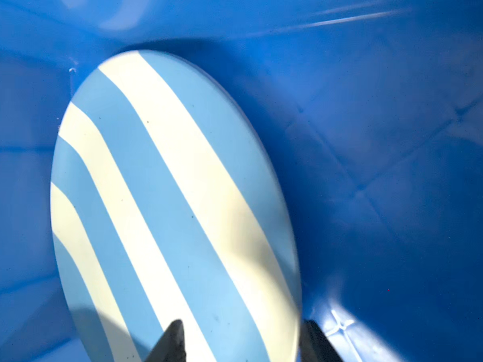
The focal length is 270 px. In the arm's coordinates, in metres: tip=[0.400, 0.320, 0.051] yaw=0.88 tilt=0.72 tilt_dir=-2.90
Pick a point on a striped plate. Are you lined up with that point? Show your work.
Striped plate: pixel (174, 233)
Going straight down, the gripper lands at: (266, 313)
Gap right in the image: about -0.054 m
Gap up in the image: about 0.023 m
Image right, in the arm's axes = (cos(yaw), sin(yaw)) = (cos(0.88), sin(0.88)) = (0.637, 0.771)
Image up, in the arm's axes = (-sin(yaw), cos(yaw)) = (-0.771, 0.637)
Move = gap right * image right + gap up * image up = -0.054 * (0.637, 0.771) + 0.023 * (-0.771, 0.637) = (-0.052, -0.027) m
New position = tip + move = (0.400, 0.320) + (-0.052, -0.027) = (0.348, 0.293) m
Distance to move = sqrt((-0.052)^2 + (-0.027)^2) = 0.059 m
Lined up (within 0.02 m)? 0.059 >= 0.02, so no
